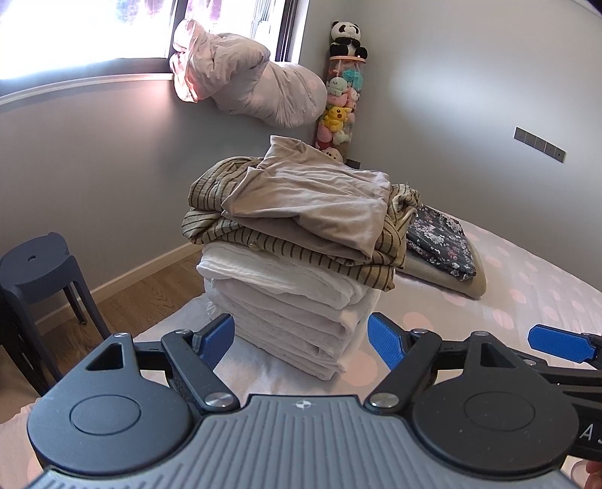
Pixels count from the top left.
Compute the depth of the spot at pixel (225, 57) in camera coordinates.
Around 80.2 cm
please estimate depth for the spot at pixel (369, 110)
Around 186.8 cm
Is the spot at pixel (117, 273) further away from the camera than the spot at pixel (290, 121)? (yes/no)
No
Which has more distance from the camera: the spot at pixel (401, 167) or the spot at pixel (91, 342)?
The spot at pixel (401, 167)
